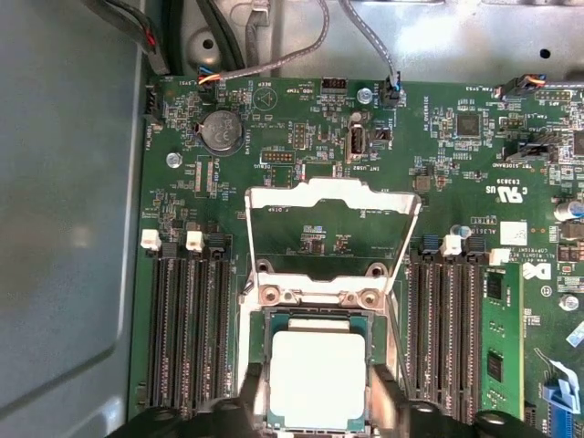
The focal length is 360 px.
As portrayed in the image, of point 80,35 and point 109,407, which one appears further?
point 109,407

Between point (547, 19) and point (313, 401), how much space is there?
0.236 metres

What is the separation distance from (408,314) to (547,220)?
0.274 feet

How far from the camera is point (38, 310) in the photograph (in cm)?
11.5

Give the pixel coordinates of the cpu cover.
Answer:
(333, 193)

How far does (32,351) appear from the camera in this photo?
0.113m

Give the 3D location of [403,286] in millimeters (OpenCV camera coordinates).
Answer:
(54, 31, 174)

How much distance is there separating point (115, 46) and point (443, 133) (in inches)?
6.25

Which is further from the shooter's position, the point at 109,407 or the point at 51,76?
the point at 109,407

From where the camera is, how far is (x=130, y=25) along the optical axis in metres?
0.140

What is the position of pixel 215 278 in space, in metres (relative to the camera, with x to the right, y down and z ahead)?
(-0.037, 0.027, 0.174)

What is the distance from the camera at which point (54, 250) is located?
12.3cm

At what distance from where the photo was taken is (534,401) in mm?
171

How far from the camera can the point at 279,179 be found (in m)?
0.180

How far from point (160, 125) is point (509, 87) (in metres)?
0.174

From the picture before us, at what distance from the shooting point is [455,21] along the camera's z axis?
19.8cm

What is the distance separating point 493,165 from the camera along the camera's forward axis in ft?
0.584

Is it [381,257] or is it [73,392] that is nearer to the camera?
[73,392]
